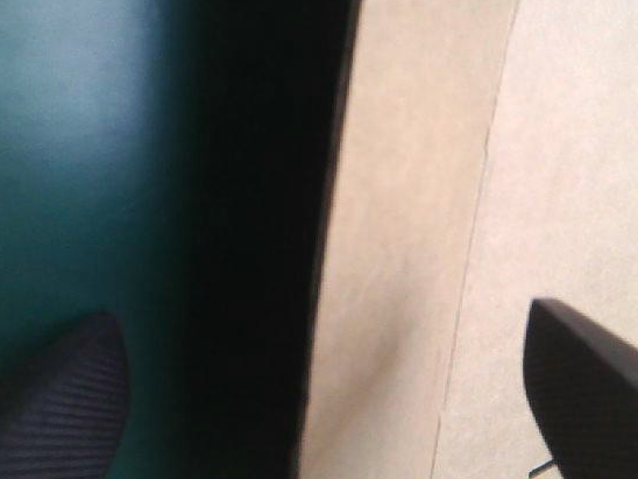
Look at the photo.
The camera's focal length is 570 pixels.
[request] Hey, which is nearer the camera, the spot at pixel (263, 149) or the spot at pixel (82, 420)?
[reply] the spot at pixel (82, 420)
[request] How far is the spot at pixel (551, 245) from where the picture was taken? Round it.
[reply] ~22 cm
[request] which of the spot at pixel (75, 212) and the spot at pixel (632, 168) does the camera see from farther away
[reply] the spot at pixel (632, 168)
